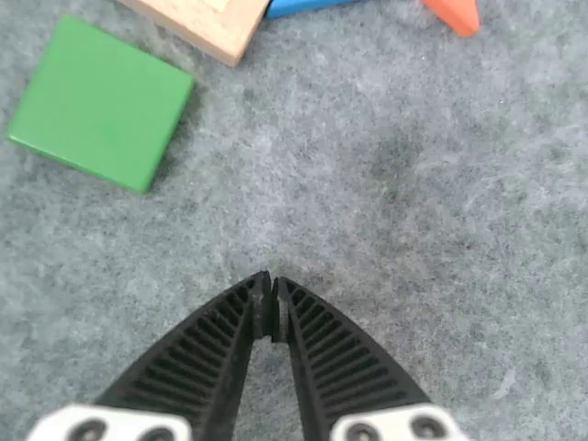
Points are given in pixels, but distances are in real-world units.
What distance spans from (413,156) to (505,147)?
0.040m

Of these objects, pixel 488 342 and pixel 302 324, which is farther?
pixel 488 342

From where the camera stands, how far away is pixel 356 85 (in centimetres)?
13.9

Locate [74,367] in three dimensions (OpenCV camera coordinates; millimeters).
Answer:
(-64, 41, 115)

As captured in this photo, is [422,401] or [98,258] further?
[98,258]

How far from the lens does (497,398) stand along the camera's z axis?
15.9cm

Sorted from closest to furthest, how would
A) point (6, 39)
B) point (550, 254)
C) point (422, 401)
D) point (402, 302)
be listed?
1. point (422, 401)
2. point (6, 39)
3. point (402, 302)
4. point (550, 254)

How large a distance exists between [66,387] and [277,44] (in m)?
0.117

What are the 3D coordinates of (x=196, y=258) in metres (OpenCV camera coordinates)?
(-0.032, 0.011, 0.124)

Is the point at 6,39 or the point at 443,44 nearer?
the point at 6,39

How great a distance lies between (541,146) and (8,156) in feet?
0.586

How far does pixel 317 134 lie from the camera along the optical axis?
0.135 m

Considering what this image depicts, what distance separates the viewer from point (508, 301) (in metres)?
0.160

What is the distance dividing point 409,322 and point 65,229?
113 mm

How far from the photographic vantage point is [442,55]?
14.8 cm

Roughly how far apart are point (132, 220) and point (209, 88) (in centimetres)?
4.5

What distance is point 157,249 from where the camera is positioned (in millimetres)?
121

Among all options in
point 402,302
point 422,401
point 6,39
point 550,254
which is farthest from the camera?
point 550,254

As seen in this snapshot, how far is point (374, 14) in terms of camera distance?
0.140m

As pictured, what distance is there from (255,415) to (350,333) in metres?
0.052

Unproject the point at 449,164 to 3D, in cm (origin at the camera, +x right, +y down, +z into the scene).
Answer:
(5.2, -2.0, 15.0)

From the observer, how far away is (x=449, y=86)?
149 millimetres

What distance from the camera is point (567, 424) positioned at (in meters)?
0.172
